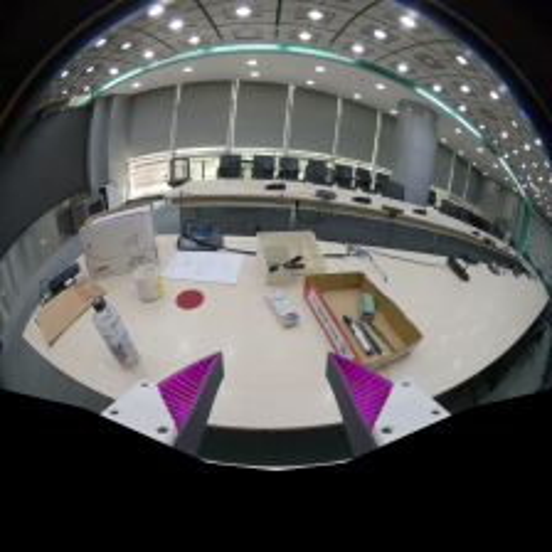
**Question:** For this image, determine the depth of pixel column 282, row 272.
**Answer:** ~70 cm

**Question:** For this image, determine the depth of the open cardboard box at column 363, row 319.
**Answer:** ~60 cm

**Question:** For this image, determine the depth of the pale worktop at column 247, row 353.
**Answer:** ~49 cm

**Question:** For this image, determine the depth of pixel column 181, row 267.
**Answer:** ~76 cm

